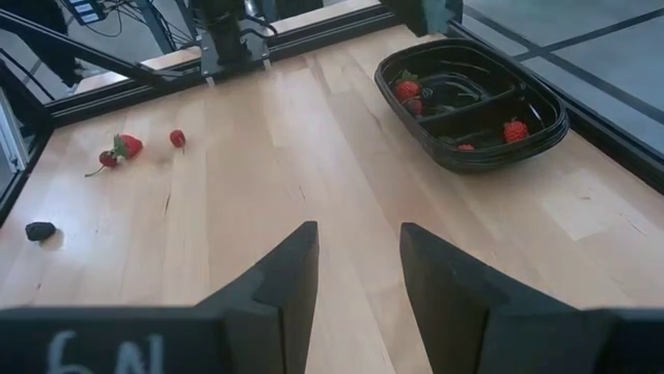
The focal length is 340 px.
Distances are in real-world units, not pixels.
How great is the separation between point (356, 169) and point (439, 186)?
9.6 cm

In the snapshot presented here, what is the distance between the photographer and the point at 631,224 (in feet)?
0.954

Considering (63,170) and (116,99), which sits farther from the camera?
(116,99)

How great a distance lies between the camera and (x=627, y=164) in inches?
13.00

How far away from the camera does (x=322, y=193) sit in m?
0.383

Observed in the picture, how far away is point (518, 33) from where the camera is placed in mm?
2138

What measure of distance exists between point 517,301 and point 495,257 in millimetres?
263

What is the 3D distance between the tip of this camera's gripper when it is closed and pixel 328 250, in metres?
0.224

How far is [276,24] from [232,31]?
182 mm

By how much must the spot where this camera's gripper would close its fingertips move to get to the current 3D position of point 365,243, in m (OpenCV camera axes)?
(0.021, 0.035, 0.217)

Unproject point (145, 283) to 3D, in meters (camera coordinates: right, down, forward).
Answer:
(-0.190, 0.096, 0.340)

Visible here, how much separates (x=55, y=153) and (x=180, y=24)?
1825mm

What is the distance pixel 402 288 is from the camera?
289mm

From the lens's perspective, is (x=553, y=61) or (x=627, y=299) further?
(x=553, y=61)

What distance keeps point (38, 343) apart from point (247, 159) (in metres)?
0.424

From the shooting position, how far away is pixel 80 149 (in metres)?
0.545

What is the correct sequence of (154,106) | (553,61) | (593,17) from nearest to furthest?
(154,106), (553,61), (593,17)

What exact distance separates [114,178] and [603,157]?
1.978ft

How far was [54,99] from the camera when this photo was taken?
64.7 cm

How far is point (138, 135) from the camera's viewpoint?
1.775 ft

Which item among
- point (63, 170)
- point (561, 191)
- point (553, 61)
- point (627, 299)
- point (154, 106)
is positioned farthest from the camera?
point (553, 61)

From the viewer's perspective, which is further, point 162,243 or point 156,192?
point 156,192

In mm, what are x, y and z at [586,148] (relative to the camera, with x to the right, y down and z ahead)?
(272, -43, 358)

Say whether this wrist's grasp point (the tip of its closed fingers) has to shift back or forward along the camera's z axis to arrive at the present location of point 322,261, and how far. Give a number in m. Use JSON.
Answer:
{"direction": "forward", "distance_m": 0.213}

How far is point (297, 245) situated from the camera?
0.085m

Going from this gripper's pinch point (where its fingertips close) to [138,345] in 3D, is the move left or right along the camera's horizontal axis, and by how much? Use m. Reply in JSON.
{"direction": "left", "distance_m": 0.032}

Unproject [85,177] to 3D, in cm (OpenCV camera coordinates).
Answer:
(-36.1, -1.6, 48.9)
